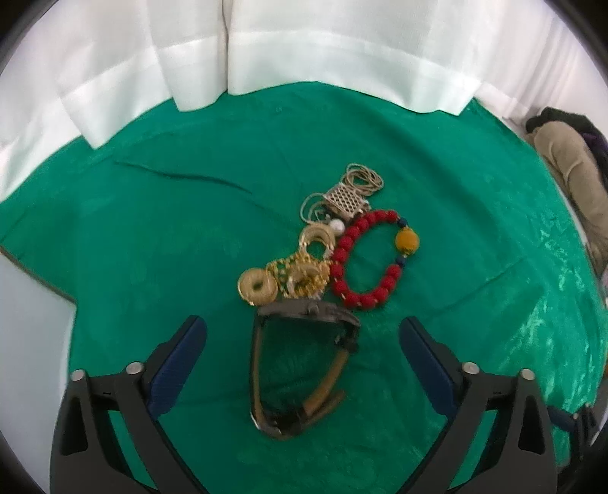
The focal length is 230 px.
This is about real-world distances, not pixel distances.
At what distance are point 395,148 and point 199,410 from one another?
0.262 meters

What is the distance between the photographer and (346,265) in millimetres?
145

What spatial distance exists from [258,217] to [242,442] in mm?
141

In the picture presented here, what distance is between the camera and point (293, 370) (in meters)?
0.113

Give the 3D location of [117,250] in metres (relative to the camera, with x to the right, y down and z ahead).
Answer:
(-0.137, -0.001, 0.132)

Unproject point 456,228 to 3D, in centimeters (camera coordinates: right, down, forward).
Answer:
(13.0, -1.9, 16.7)

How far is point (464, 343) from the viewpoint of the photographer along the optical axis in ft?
0.405

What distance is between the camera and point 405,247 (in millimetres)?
147

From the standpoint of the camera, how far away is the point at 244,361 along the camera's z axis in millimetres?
112

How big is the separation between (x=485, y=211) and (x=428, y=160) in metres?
0.074

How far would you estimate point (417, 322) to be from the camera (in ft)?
0.311

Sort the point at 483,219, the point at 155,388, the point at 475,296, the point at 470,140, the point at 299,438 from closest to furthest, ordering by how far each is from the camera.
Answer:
the point at 155,388 → the point at 299,438 → the point at 475,296 → the point at 483,219 → the point at 470,140

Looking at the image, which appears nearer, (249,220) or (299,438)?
(299,438)

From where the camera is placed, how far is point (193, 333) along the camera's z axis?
9.1cm

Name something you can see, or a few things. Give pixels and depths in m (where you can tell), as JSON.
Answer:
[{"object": "red bead bracelet", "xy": [365, 258]}, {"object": "chain", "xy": [348, 198]}, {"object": "green cloth", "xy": [152, 236], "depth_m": 0.141}, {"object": "white pearl", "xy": [337, 227], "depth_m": 0.149}, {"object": "wristwatch", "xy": [300, 365], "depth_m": 0.114}]

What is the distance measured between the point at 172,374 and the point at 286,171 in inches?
6.27

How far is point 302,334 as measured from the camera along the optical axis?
123mm

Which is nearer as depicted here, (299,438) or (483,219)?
(299,438)
